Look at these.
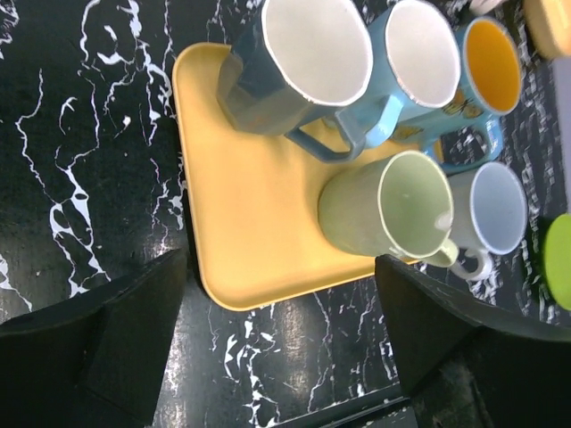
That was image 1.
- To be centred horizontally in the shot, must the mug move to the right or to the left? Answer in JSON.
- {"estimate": "left"}
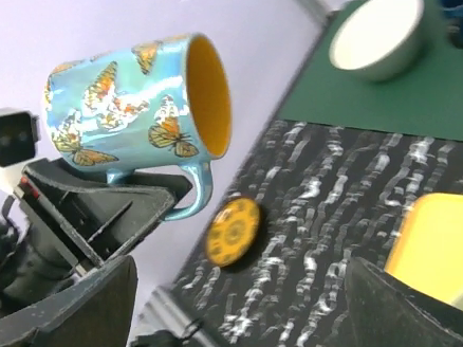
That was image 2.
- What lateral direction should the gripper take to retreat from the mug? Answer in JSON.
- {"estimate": "right"}
